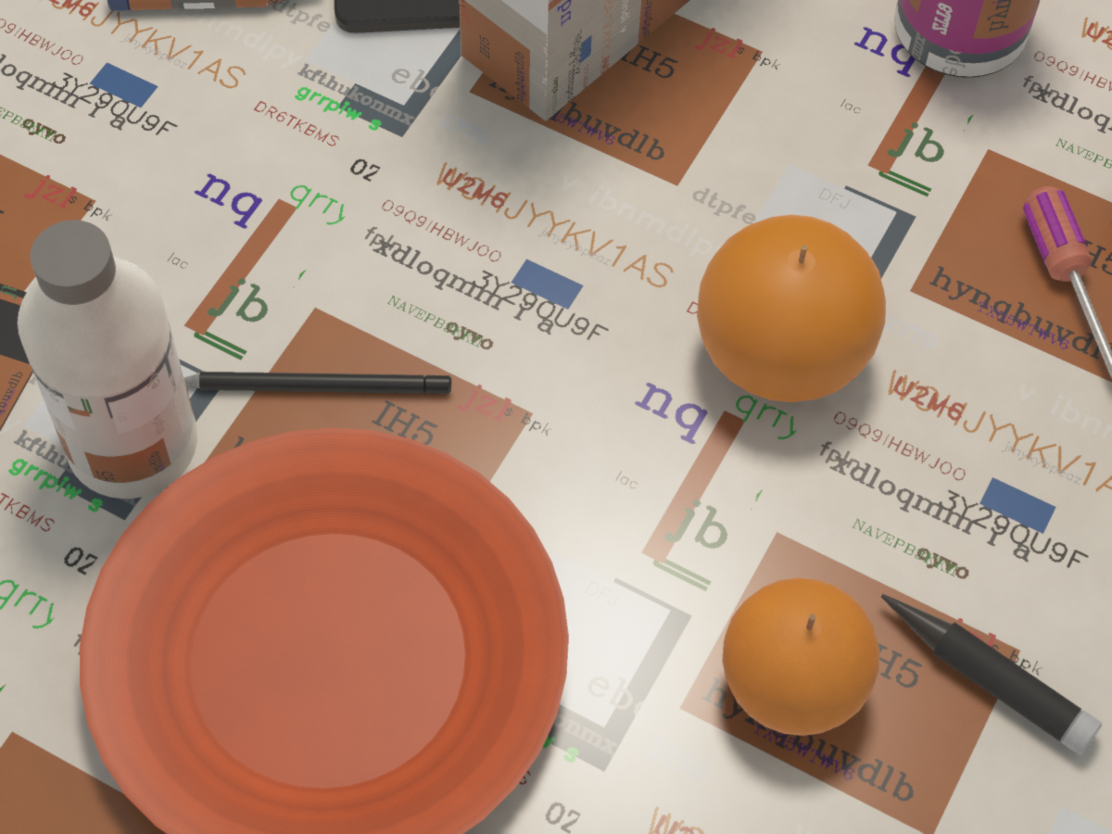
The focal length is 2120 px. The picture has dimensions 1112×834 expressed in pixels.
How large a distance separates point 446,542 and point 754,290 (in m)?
0.168

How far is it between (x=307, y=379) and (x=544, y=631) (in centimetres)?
16.3

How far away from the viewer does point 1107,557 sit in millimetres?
909

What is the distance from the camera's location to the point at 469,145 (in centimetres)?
100.9

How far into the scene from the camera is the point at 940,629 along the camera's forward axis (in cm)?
87.5

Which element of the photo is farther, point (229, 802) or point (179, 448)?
point (179, 448)

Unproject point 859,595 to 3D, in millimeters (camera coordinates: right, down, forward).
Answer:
(129, 76, 898)

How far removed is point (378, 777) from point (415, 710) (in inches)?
1.27

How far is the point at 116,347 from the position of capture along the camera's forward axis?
82.1cm

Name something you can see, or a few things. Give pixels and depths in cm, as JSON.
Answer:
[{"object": "bottle", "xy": [106, 364], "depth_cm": 82.2}, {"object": "screwdriver", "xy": [1064, 250], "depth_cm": 96.2}]

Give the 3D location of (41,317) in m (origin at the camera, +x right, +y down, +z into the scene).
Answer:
(-0.198, -0.038, 0.816)

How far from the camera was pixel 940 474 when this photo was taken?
36.48 inches

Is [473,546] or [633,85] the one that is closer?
[473,546]

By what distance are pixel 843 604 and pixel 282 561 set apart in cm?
23.7

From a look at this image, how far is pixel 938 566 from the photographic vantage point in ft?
2.969

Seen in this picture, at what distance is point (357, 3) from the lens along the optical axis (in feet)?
3.409

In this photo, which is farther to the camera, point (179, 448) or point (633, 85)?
point (633, 85)

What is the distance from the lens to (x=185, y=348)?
0.951 metres
